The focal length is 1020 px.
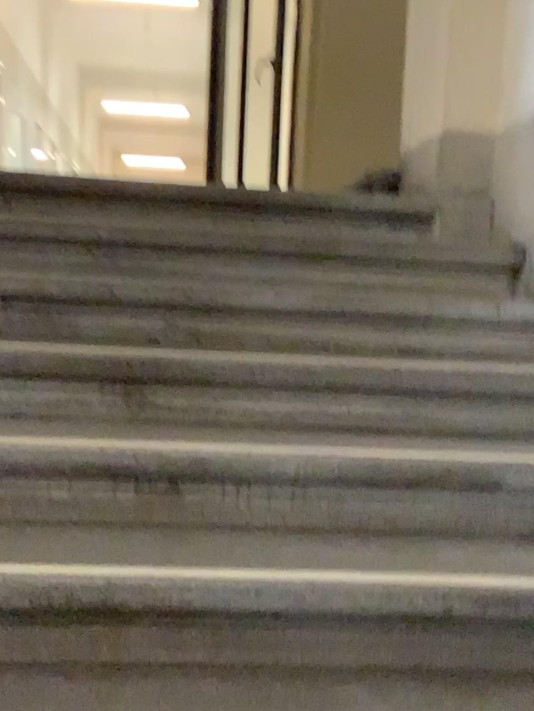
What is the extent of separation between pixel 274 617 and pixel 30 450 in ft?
1.89

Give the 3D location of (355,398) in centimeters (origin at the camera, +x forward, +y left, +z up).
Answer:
(217, -19, -9)

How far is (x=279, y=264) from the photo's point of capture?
2682 mm

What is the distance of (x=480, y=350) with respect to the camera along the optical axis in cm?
240

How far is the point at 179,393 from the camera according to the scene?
2.11 metres

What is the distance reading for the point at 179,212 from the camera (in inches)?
109

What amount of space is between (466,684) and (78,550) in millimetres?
639

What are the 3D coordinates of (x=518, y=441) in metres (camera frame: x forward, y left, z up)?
(2.08, -0.51, -0.17)

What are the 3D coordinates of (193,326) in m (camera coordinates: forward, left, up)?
(2.40, 0.17, 0.07)

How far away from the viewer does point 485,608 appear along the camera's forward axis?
60.6 inches

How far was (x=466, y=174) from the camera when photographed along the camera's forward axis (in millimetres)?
3138

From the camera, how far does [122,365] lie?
2.19 m

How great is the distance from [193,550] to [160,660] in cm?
21

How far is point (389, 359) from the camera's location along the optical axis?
7.63 ft

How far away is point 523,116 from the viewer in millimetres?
2960
